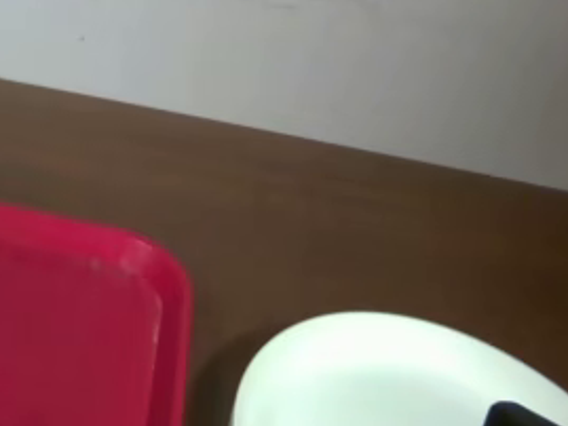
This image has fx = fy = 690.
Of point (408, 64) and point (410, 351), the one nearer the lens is point (410, 351).
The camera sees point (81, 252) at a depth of 39.4 cm.
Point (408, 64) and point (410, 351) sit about 31.9 cm from each other.
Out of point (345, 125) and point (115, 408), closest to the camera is point (115, 408).
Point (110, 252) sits 39.8 cm from the camera.
